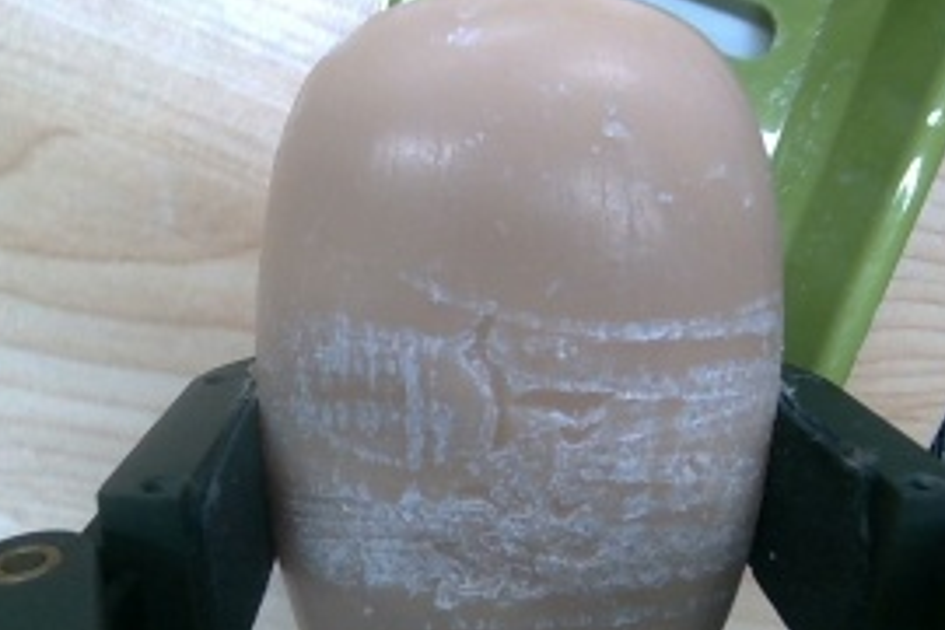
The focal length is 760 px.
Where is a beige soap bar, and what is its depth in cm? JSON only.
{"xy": [519, 295], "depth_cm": 6.8}
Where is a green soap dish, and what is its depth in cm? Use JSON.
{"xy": [862, 68], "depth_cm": 14.1}
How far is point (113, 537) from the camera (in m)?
0.066
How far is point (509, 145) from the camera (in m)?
0.066
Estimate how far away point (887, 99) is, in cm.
13.1
